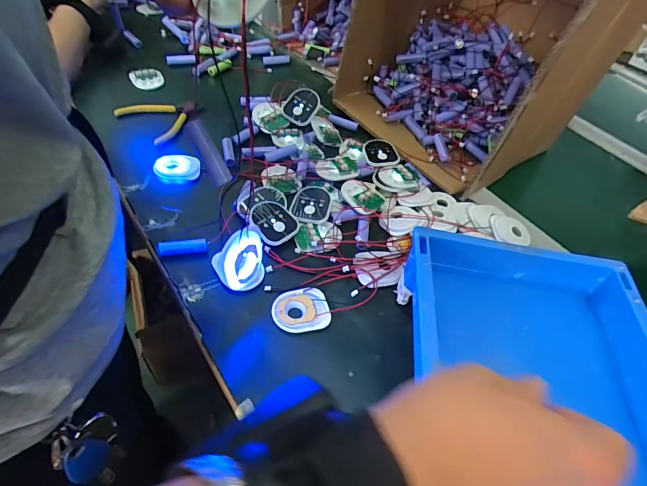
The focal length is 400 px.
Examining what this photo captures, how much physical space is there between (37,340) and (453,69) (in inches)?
25.84

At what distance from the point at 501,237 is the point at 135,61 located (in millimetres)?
714

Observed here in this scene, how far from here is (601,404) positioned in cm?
38.0

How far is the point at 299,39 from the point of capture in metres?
0.844

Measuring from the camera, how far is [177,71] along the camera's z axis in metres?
0.756

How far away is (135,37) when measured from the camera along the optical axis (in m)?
0.770

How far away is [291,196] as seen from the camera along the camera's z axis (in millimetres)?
513

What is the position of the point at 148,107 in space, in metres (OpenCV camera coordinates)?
(-0.275, -0.213, 0.625)

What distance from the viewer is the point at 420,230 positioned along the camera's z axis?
1.297 feet

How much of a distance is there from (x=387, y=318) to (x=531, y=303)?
153 mm

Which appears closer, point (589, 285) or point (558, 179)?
point (589, 285)

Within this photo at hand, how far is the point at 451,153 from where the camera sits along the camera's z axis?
630 mm

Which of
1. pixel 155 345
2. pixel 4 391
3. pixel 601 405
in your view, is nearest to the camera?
pixel 4 391

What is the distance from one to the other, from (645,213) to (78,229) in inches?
22.01

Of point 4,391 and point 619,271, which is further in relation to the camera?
point 619,271

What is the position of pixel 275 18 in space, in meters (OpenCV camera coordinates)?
(-0.110, -0.513, 0.912)

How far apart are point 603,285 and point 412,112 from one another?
1.281 ft

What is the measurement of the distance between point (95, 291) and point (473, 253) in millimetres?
335

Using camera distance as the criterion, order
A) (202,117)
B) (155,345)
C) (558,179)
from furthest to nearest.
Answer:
(155,345), (558,179), (202,117)

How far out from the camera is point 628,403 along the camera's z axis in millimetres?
349

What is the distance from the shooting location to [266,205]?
1.601 ft

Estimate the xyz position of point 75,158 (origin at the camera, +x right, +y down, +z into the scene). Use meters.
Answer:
(-0.134, -0.046, 0.216)

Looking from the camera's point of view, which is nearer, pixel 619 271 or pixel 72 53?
pixel 619 271
